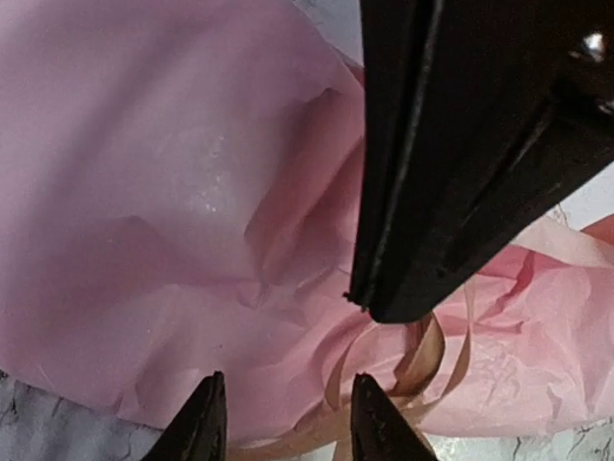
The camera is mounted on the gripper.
- To center the pink paper at <113, 166> on the gripper's axis, what sideways and vertical motion is required in inches?
= left 2.2 and up 1.6
- Along the approach axis, how far is the pink paper at <113, 166> ahead of the jaws in inches?
= 2.0
